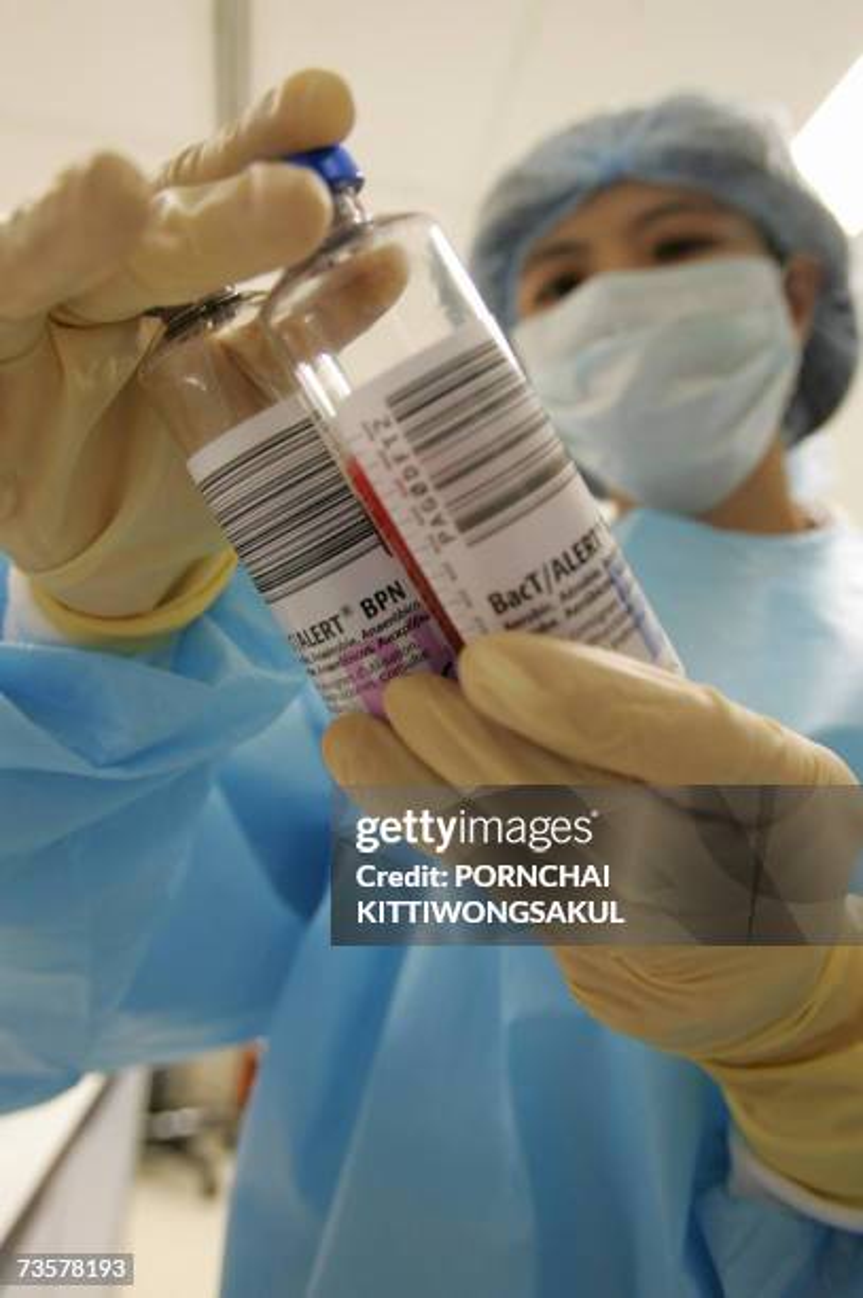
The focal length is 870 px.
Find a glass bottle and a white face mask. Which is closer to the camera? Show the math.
Glass bottle: pixel (448, 435), depth ≈ 17.5 cm
White face mask: pixel (668, 376), depth ≈ 41.5 cm
Depths: 17.5 < 41.5
Answer: glass bottle
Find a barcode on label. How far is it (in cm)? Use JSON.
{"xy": [482, 440], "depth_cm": 17.7}
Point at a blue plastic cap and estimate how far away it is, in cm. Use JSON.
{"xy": [331, 166], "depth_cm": 18.0}
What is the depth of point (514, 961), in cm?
31.4
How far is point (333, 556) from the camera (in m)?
0.191
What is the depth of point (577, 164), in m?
0.448
